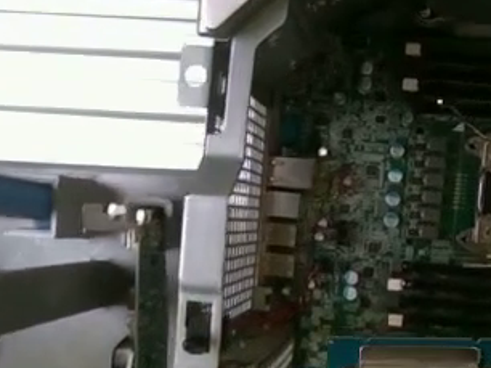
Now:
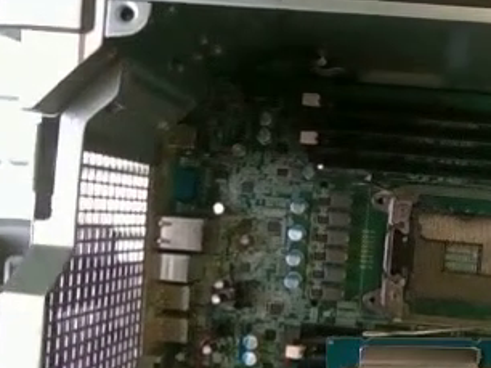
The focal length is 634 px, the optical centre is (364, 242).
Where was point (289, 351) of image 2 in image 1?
[391, 283]
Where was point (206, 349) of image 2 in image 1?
[311, 283]
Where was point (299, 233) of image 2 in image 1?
[399, 175]
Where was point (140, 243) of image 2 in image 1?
[259, 178]
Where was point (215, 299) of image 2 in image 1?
[319, 237]
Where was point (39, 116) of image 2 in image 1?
[211, 41]
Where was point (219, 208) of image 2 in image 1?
[323, 151]
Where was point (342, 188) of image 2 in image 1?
[437, 134]
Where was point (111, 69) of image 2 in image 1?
out of view
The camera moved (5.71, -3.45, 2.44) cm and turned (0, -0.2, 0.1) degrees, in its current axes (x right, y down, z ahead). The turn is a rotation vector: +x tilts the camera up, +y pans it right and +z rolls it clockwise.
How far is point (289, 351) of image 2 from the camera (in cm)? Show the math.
In image 1: (391, 283)
Lens distortion: small
With the camera's turn undone = (391, 283) rotated by (0, 0.2, -0.1) degrees = (393, 283)
Parallax in x = 393 - 289 = 104 px
Pixels from centre = 393 - 364 = 29 px
Depth = (focal length * move right - pixels from centre * move ahead) / parallax = (634 * 5.71 - 29 * 2.44) / 104 = (3620.14 - 70.76) / 104 = 3549.38 / 104 = 34.1 cm
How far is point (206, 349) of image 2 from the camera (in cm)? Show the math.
In image 1: (311, 283)
Lens distortion: small
With the camera's turn undone = (311, 283) rotated by (0, 0.2, -0.1) degrees = (313, 283)
Parallax in x = 313 - 206 = 107 px
Pixels from centre = 313 - 364 = -51 px
Depth = (focal length * move right - pixels from centre * move ahead) / parallax = (634 * 5.71 - (-51) * 2.44) / 107 = (3620.14 - (-124.44)) / 107 = 3744.58 / 107 = 35.0 cm
